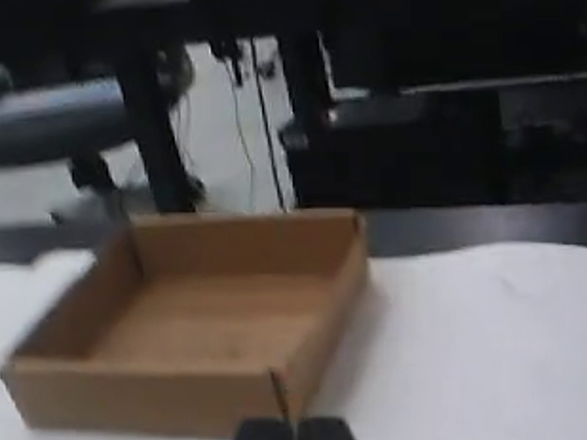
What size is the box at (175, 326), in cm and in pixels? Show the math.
Physical size ≈ 13.8 cm
Edge pixels: (31, 331), (343, 322)
Size in pixels = sqrt((343 - 31)^2 + (331 - 322)^2) = 312 px
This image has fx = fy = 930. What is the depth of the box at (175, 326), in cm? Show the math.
Distance = focal length * physical size / size in pixels = 930 * 13.8 / 312 = 41.1 cm
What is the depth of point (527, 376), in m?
0.383
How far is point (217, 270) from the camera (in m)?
0.478
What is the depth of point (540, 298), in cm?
42.7
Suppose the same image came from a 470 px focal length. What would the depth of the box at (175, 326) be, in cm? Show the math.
Distance = focal length * physical size / size in pixels = 470 * 13.8 / 312 = 20.8 cm
